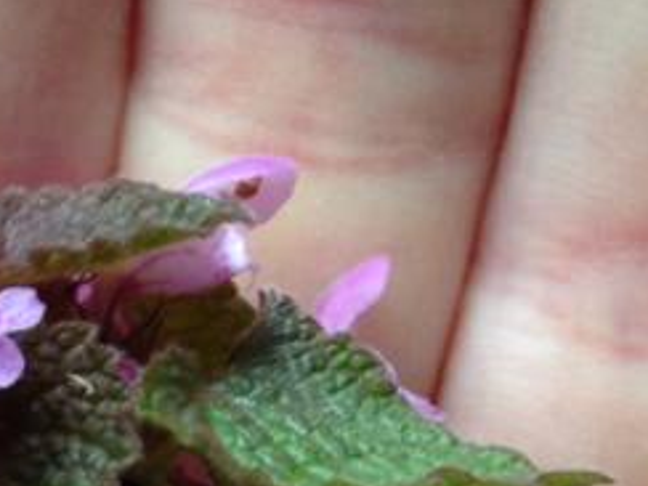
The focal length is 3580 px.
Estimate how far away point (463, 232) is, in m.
0.224
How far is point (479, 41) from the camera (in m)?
0.221
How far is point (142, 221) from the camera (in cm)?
18.1
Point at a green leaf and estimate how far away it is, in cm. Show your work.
Position in the image: (320, 420)
Opposite edges: (150, 373), (590, 484)
Size in the image = √((590 − 150)² + (484 − 373)²) = 454 px
Actual size ≈ 2.3 cm
Depth = focal length × actual size / size in the image = 3580 × 2.3 / 454 = 18.1 cm
